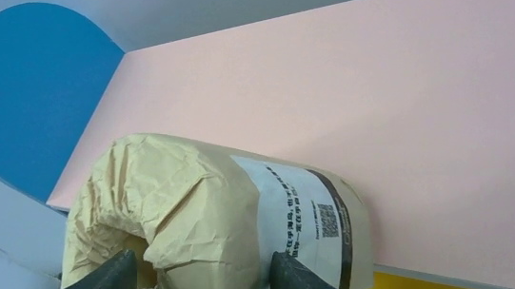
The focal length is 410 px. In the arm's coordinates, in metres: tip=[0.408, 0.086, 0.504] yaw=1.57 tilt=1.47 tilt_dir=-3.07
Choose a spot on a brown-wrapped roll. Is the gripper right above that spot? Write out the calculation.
Brown-wrapped roll: pixel (190, 235)
Spot straight below the gripper: (201, 256)
Gap right in the image ≈ 0.012 m, after correcting for the viewing angle (in raw pixels, the point is left of the landing spot)
Gap up in the image ≈ -0.005 m, after correcting for the viewing angle (in raw pixels, the point is above the landing spot)
Image right, in the arm's axes = (cos(yaw), sin(yaw)) = (cos(1.57), sin(1.57)) = (0.001, 1.000)
Image up, in the arm's axes = (-sin(yaw), cos(yaw)) = (-1.000, 0.001)
Move = gap right × image right + gap up × image up = 0.012 × (0.001, 1.000) + (-0.005) × (-1.000, 0.001) = (0.005, 0.012) m
New position = tip + move = (0.408, 0.086) + (0.005, 0.012) = (0.413, 0.098) m
Length of the move = √(0.005² + 0.012²) = 0.013 m
Lined up (within 0.02 m)? 0.013 < 0.02, so yes
